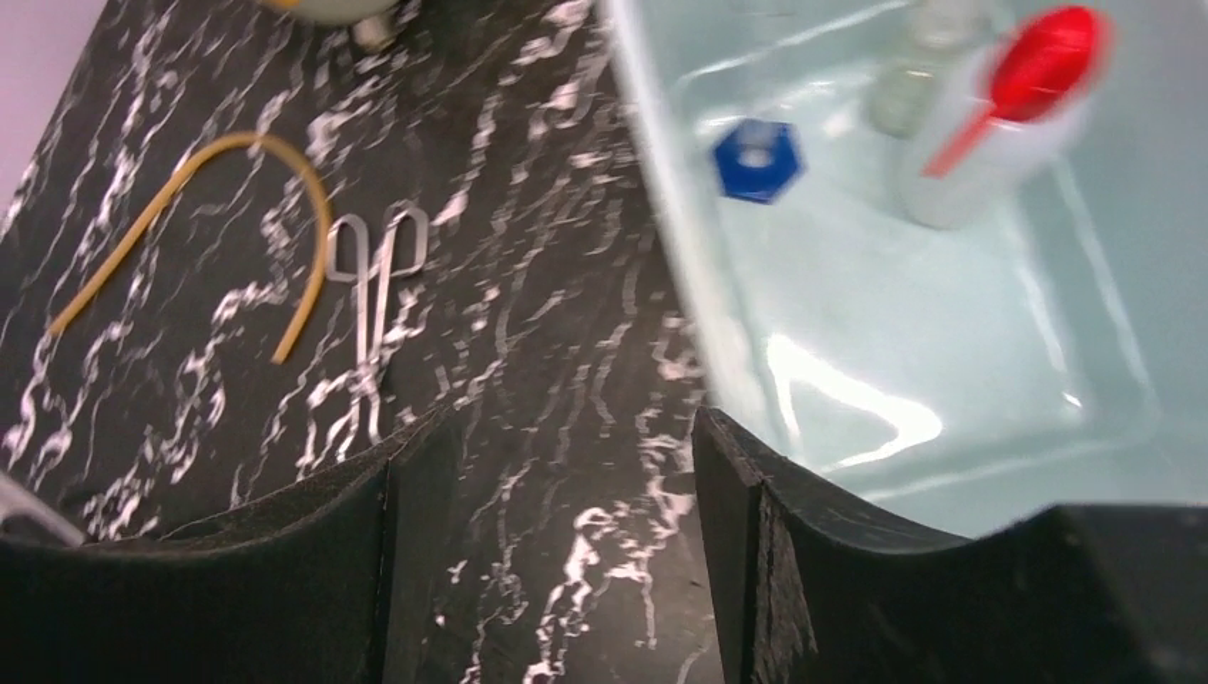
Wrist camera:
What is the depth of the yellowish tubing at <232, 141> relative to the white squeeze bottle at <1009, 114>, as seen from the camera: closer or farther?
Farther
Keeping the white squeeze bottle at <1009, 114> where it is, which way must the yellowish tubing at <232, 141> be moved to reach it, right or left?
Right
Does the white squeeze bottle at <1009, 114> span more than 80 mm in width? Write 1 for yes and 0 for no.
0
